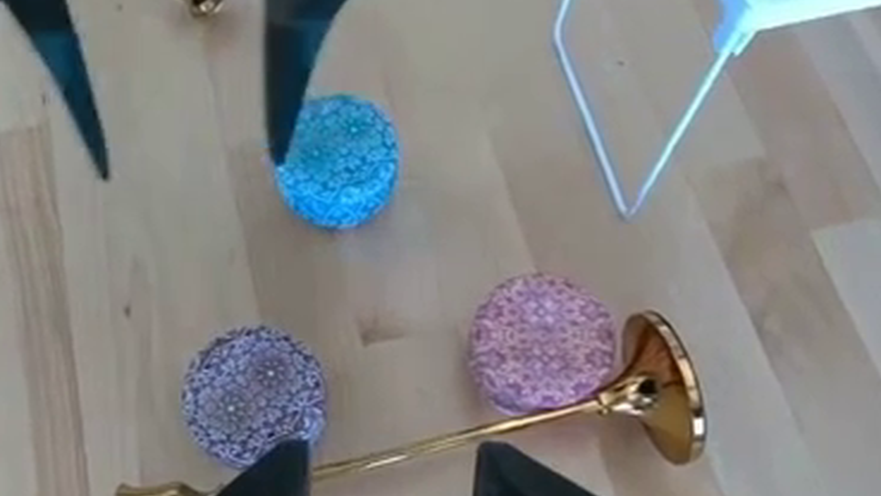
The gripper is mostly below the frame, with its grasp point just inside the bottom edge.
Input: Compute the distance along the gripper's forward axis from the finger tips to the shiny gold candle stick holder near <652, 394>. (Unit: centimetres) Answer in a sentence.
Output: Moving straight along its axis, the tool tip reaches the level of the shiny gold candle stick holder near <652, 394> after 19.8 centimetres.
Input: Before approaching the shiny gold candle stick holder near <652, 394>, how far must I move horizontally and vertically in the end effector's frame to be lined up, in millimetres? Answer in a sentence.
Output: In gripper coordinates, pointing the fingers straight at the shiny gold candle stick holder near <652, 394> calls for a shift of 124 millimetres right and 77 millimetres down.
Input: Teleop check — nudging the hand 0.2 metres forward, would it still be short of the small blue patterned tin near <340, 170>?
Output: Yes.
